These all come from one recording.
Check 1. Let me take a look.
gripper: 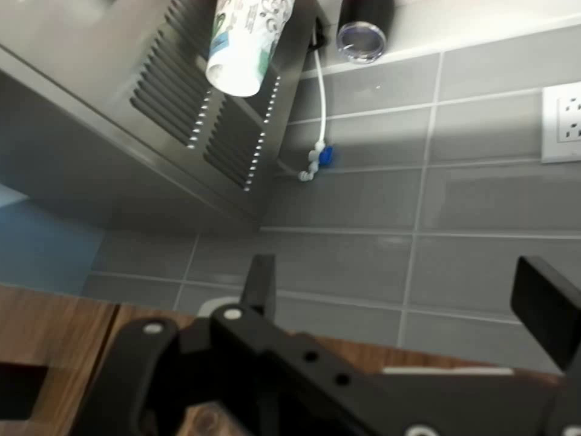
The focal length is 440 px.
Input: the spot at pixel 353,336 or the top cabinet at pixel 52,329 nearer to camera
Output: The top cabinet at pixel 52,329
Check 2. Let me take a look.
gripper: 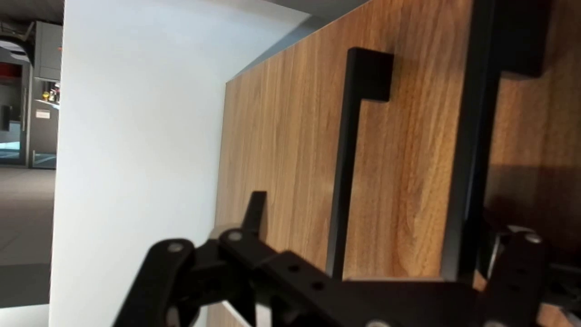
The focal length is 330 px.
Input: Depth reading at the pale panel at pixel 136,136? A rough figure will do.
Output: Roughly 69 cm
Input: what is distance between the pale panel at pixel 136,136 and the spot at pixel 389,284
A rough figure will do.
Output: Roughly 69 cm
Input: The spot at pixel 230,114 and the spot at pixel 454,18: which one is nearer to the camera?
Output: The spot at pixel 454,18
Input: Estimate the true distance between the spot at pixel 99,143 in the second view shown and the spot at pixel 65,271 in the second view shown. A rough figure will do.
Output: Roughly 26 cm
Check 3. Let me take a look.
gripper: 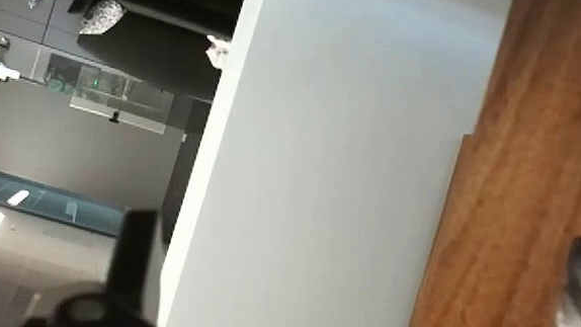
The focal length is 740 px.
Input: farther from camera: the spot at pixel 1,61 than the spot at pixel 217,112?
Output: Yes
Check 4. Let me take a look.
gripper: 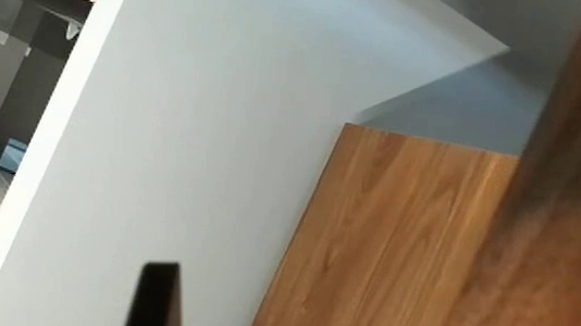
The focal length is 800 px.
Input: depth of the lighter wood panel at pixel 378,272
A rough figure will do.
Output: Roughly 81 cm
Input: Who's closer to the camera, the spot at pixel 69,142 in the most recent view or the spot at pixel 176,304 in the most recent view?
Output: The spot at pixel 176,304 in the most recent view
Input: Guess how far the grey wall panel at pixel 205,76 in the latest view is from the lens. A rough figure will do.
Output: Roughly 91 cm
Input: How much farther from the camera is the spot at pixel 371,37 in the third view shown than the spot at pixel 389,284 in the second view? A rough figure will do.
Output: 87 cm
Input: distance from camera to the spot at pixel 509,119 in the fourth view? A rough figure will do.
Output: Roughly 111 cm
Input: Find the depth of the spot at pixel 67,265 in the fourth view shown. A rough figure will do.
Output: Roughly 88 cm
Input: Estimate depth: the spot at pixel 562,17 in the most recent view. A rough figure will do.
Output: Roughly 84 cm
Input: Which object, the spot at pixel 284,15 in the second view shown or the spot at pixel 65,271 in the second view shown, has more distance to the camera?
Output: The spot at pixel 284,15 in the second view shown
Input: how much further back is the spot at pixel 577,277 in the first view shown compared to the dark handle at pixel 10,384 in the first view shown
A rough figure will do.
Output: Roughly 19 cm
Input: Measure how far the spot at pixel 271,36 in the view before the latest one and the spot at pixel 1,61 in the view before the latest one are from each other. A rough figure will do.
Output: Roughly 589 cm
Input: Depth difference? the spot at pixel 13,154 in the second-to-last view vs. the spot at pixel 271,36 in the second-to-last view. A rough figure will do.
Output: Roughly 555 cm
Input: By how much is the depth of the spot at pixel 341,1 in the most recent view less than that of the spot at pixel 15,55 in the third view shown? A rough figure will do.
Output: 523 cm
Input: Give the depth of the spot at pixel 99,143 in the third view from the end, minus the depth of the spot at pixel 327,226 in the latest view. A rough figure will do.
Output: -26 cm
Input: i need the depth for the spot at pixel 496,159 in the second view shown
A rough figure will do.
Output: Roughly 17 cm
